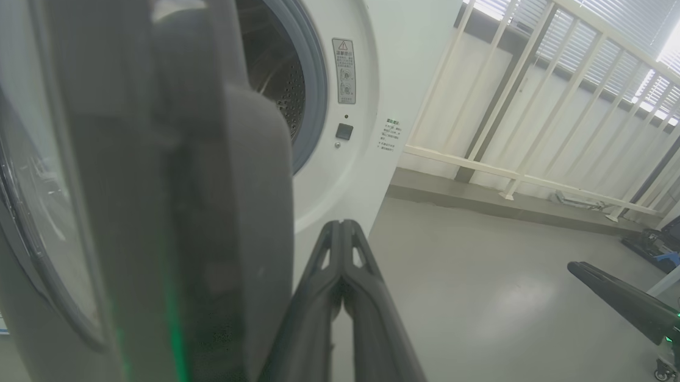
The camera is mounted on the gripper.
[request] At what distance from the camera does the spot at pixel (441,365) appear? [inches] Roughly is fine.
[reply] Approx. 27 in.
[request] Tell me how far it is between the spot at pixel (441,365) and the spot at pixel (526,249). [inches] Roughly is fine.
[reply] Approx. 38 in.
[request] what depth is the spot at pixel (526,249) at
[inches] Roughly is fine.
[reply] Approx. 55 in.
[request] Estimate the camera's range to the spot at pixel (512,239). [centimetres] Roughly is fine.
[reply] Approx. 144 cm.
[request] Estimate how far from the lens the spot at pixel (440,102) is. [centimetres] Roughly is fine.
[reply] Approx. 147 cm.
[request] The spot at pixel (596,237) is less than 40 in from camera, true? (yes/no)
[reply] No.
